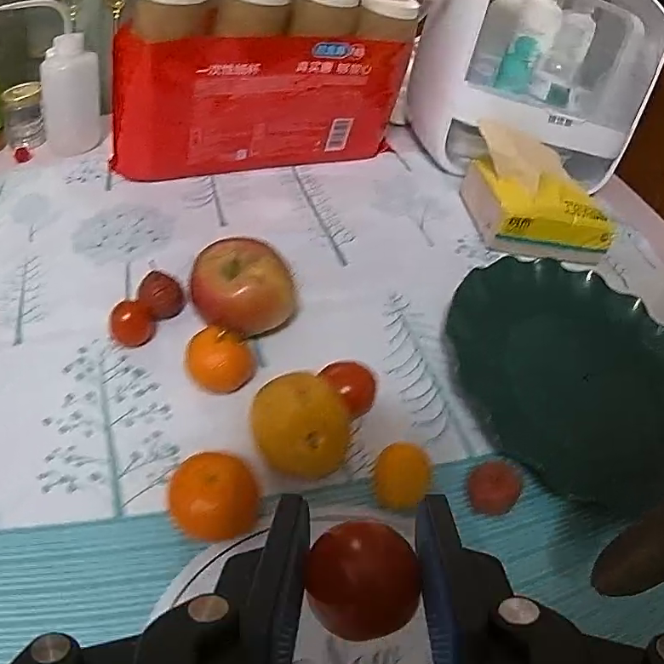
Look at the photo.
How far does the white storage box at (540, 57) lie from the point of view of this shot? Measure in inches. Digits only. 19.5
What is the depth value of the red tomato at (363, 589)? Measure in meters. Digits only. 0.104
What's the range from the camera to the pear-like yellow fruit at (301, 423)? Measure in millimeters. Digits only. 257
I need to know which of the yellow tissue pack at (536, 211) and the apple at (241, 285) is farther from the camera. yellow tissue pack
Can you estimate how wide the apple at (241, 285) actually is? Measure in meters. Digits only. 0.064
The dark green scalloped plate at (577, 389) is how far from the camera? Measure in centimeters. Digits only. 36.5
